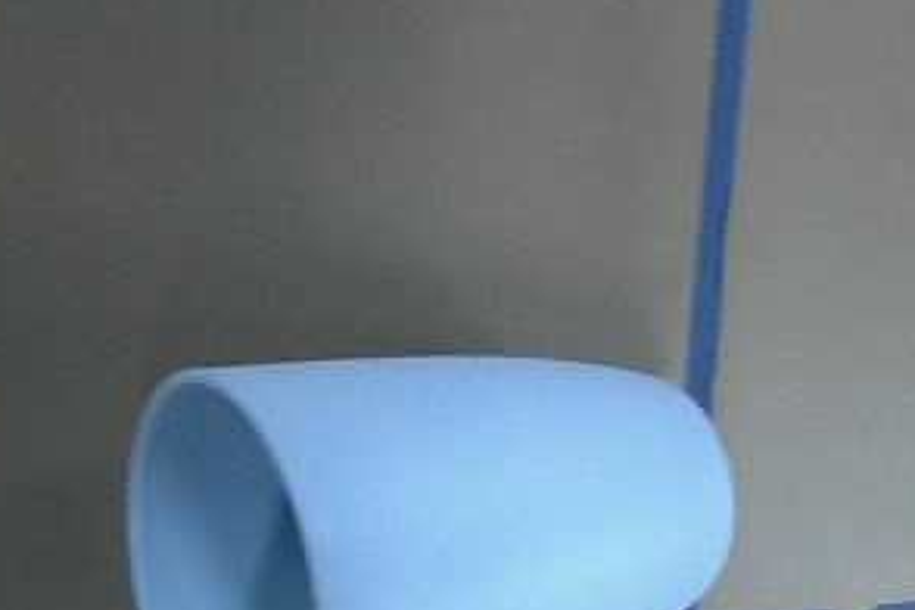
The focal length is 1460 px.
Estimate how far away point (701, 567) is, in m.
0.295
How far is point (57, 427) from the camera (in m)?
0.274
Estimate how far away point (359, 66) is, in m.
0.295
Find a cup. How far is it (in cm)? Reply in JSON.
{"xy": [384, 549], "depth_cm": 23.1}
